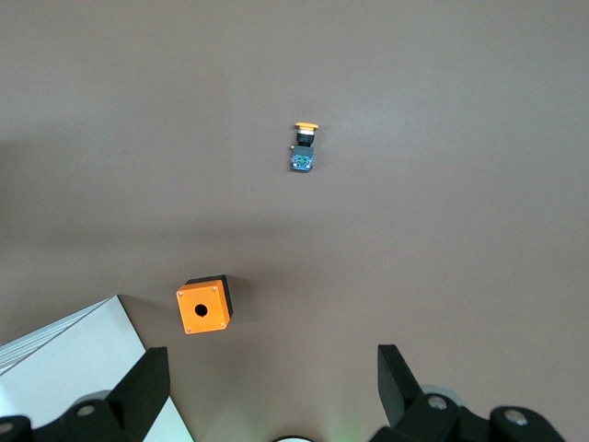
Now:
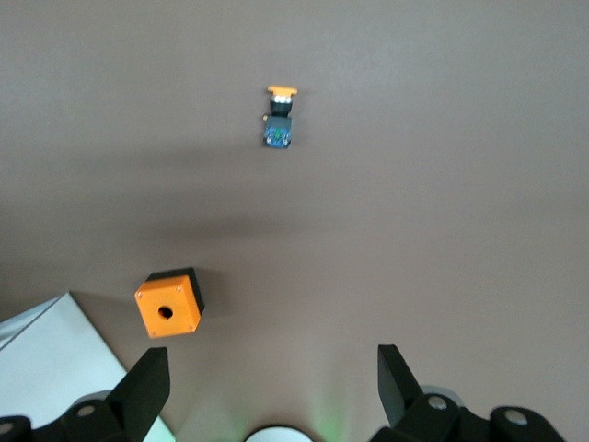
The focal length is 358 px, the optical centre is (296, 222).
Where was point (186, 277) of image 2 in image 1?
[220, 281]
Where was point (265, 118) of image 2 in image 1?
[292, 147]
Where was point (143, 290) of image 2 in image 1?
[183, 290]
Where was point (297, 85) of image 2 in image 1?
[319, 122]
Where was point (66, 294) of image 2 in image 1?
[114, 297]
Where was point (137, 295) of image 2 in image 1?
[178, 293]
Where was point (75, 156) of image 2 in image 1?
[137, 177]
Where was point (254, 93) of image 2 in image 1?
[284, 128]
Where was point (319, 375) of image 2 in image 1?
[335, 383]
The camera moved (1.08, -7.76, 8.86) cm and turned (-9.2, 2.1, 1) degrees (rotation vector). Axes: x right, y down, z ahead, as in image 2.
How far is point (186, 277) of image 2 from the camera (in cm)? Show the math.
Same point in image 1: (220, 281)
Lens distortion: small
Without the rotation = (220, 281) rotated by (9.2, -2.1, -1) degrees = (208, 225)
Disparity in y = 225 - 277 = -52 px
Pixels from centre = 225 - 222 = 3 px
Depth = (focal length * move down - pixels from centre * move ahead) / disparity = (358 * (-7.76) - 3 * 8.86) / (-52) = (-2778.08 - 26.58) / (-52) = -2804.66 / (-52) = 53.9 cm
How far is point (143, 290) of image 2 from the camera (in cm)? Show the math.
Same point in image 1: (183, 290)
Lens distortion: small
Without the rotation = (183, 290) rotated by (9.2, -2.1, -1) degrees = (171, 234)
Disparity in y = 234 - 290 = -56 px
Pixels from centre = 234 - 222 = 12 px
Depth = (focal length * move down - pixels from centre * move ahead) / disparity = (358 * (-7.76) - 12 * 8.86) / (-56) = (-2778.08 - 106.32) / (-56) = -2884.4 / (-56) = 51.5 cm
